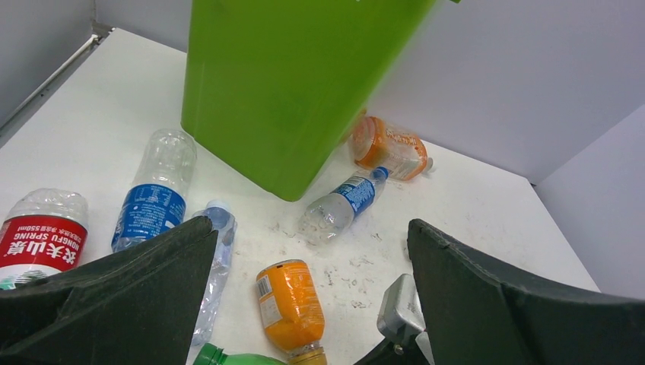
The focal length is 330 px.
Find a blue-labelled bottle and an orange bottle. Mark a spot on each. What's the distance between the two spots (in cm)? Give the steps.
Blue-labelled bottle: pixel (153, 209), depth ≈ 34.8 cm
Orange bottle: pixel (290, 304), depth ≈ 35.0 cm
Offset across the image ≈ 17.7 cm
Depth offset = 35.0 - 34.8 = 0.2 cm
Total distance = √(offset across the image² + depth offset²) = √(17.7² + 0.2²) = 17.7 cm
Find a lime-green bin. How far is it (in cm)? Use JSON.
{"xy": [292, 57], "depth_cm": 36.8}
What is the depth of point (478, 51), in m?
0.686
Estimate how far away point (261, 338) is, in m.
0.369
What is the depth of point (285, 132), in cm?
43.3
